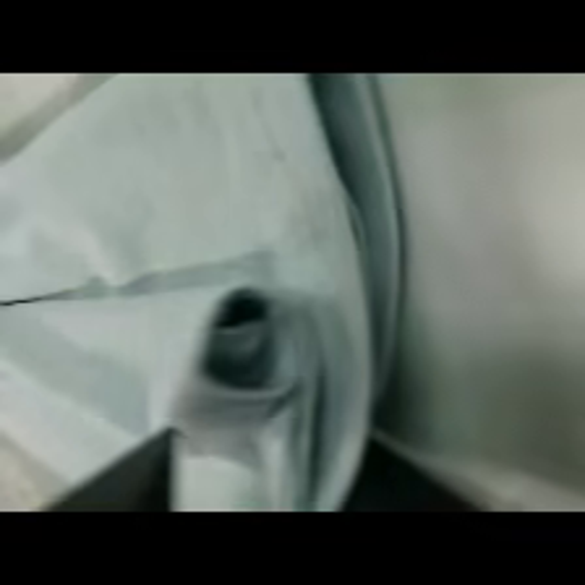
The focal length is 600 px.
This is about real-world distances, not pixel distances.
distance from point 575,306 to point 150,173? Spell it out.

fifteen centimetres

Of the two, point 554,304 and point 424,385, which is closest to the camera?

point 554,304

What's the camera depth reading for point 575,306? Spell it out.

twelve centimetres

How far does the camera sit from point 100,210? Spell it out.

twenty-four centimetres

